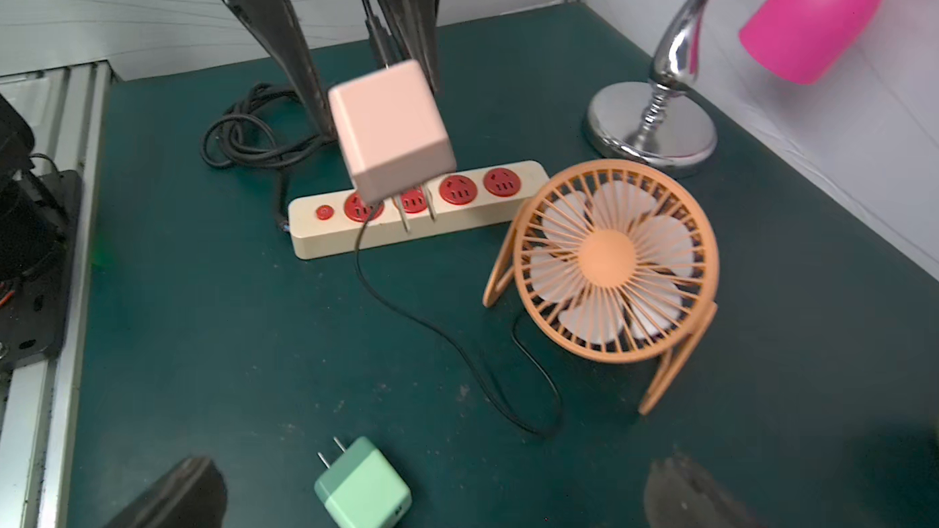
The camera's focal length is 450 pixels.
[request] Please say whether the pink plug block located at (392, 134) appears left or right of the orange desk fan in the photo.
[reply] Left.
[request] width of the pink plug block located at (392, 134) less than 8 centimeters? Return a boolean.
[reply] True
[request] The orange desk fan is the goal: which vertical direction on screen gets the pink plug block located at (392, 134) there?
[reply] Down.
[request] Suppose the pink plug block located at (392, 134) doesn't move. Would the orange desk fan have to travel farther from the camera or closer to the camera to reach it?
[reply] Closer.
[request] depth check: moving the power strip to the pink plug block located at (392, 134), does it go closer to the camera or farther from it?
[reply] Closer.
